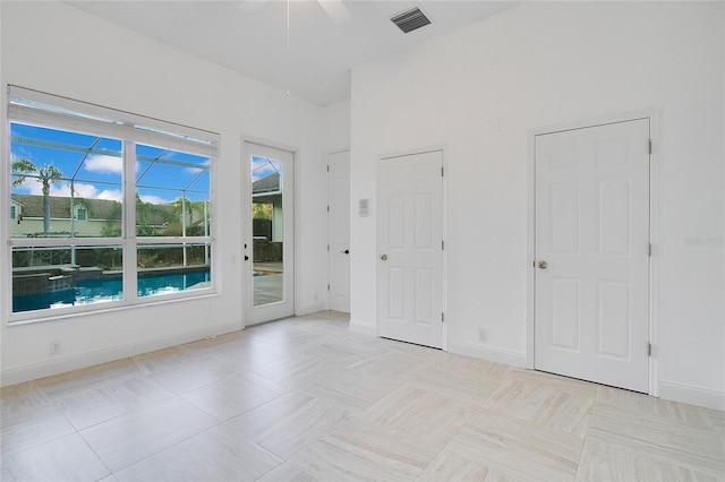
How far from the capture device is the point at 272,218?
5125 millimetres

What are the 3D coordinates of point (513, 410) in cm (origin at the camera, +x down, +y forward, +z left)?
(120, 248, -107)

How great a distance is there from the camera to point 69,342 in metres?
3.18

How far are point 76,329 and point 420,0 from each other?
170 inches

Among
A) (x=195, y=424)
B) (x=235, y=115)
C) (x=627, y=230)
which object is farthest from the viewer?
(x=235, y=115)

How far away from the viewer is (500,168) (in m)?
3.37

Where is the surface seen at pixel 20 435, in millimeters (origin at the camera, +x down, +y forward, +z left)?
(1200, 2162, 2110)

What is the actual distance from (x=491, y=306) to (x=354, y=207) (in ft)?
6.64

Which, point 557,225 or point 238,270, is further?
point 238,270

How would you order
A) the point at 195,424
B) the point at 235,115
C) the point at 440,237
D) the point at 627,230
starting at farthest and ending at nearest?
the point at 235,115, the point at 440,237, the point at 627,230, the point at 195,424

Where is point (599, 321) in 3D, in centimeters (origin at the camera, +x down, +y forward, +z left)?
(67, 292, -198)

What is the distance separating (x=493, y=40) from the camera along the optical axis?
3.39 metres

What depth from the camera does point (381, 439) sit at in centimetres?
213

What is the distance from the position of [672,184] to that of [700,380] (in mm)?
1444

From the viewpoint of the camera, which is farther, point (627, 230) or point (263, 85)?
point (263, 85)

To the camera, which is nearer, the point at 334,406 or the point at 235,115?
the point at 334,406

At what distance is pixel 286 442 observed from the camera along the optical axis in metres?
2.09

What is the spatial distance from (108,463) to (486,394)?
2.49 meters

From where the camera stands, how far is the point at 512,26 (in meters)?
3.28

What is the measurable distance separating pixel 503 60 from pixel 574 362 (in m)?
2.83

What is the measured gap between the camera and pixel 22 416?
93.6 inches

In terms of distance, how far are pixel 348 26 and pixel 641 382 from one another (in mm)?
4076

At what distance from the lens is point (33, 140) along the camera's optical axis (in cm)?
310
